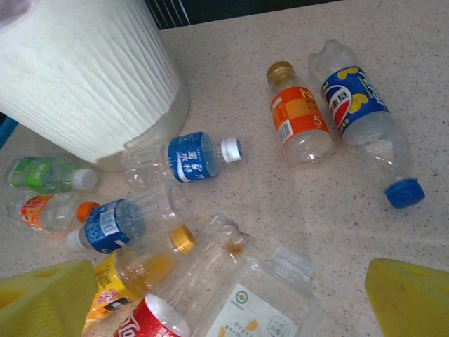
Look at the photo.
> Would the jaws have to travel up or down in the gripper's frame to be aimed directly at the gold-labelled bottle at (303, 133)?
Down.
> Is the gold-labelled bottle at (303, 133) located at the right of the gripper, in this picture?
Yes.
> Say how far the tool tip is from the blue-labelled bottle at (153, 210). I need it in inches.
9.6 inches.
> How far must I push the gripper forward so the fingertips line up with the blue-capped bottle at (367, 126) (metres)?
0.212 metres.
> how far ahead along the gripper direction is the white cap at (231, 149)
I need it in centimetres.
25.5 centimetres.
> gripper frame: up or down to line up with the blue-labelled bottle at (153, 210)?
Down.
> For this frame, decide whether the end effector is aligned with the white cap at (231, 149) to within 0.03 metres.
No.
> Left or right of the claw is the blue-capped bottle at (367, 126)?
Right.
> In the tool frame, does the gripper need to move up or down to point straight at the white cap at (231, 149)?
Down.
